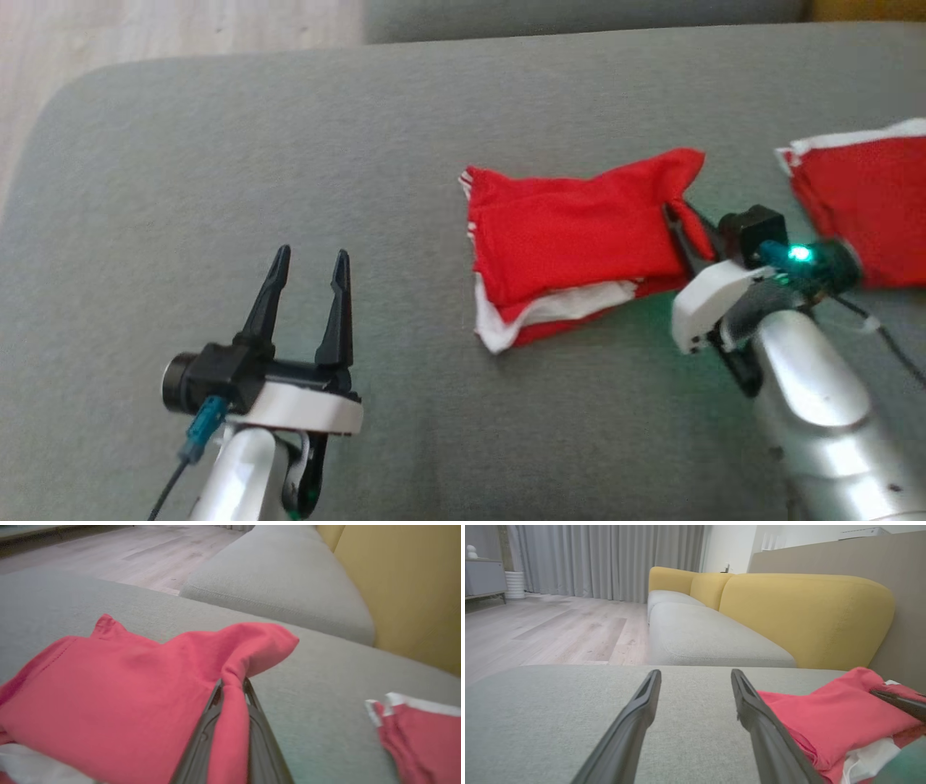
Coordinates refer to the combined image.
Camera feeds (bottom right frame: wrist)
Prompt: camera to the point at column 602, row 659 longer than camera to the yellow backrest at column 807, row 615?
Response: yes

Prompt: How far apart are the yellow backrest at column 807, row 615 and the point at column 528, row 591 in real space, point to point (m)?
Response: 4.01

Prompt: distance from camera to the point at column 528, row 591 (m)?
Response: 2.82

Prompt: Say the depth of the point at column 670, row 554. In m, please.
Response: 3.17

